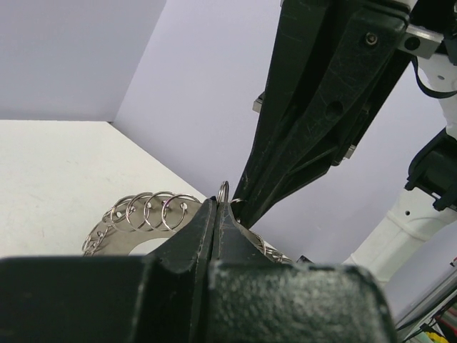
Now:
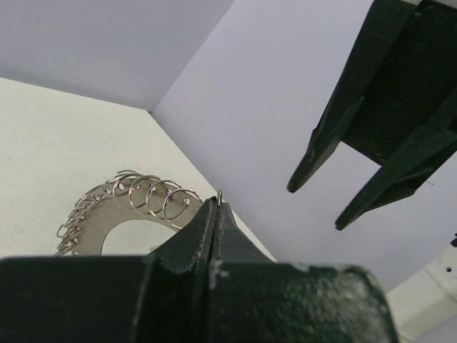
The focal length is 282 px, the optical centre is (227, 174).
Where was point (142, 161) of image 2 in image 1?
[111, 172]
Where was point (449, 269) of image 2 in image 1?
[408, 213]
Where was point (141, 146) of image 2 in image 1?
[107, 158]
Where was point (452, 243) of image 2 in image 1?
[405, 187]
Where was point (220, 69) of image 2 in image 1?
[171, 67]
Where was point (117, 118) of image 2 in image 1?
[78, 135]
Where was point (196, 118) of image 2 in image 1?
[158, 119]
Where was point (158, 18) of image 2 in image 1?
[95, 28]
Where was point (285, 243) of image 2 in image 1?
[269, 220]
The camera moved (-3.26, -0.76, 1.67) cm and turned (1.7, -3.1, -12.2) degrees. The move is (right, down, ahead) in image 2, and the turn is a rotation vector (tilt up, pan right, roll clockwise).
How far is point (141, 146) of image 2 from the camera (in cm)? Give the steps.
Same point in image 1: (107, 158)
Lens distortion: small
Corrected for the turn = (107, 158) rotated by (-1.7, 3.1, 12.2) degrees = (130, 144)
Disparity in x = 130 − 141 = -11 px
Pixels from centre = 130 − 227 = -97 px
Depth = (focal length × move right − pixels from centre × move ahead) ÷ disparity = (282 × (-3.26) − (-97) × 1.67) ÷ (-11) = (-919.32 − (-161.99)) ÷ (-11) = -757.33 ÷ (-11) = 68.8 cm
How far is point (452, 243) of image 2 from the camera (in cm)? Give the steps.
Same point in image 1: (405, 187)
Lens distortion: small
Corrected for the turn = (405, 187) rotated by (-1.7, 3.1, 12.2) degrees = (420, 236)
Disparity in x = 420 − 452 = -32 px
Pixels from centre = 420 − 227 = 193 px
Depth = (focal length × move right − pixels from centre × move ahead) ÷ disparity = (282 × (-3.26) − 193 × 1.67) ÷ (-32) = (-919.32 − 322.31) ÷ (-32) = -1241.63 ÷ (-32) = 38.8 cm
